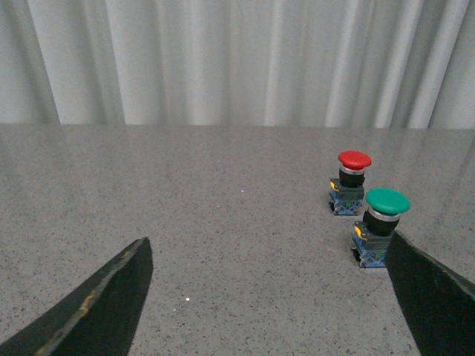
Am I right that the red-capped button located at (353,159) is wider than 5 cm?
nope
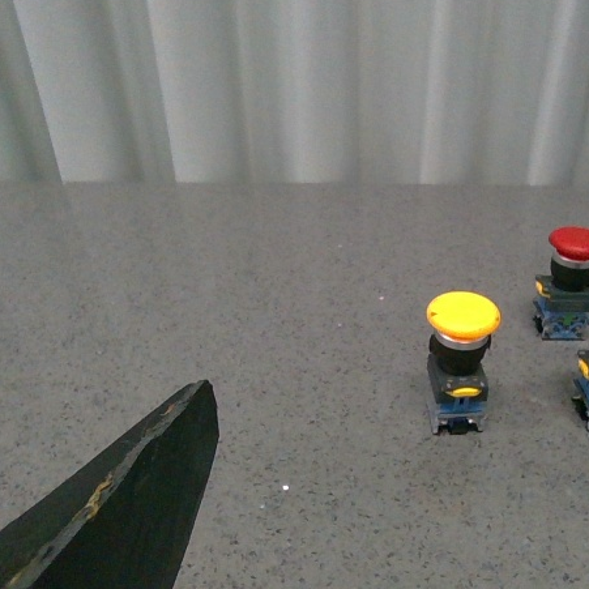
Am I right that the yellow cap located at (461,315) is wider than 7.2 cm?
nope
